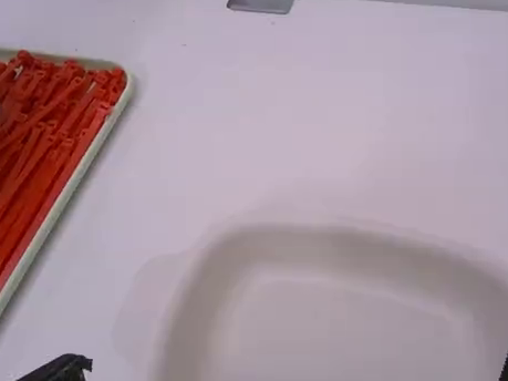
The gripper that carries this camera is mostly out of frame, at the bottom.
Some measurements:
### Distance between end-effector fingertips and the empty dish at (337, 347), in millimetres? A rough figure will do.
163 millimeters.

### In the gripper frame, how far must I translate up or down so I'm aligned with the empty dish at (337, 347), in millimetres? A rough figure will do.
Down: 104 millimeters.

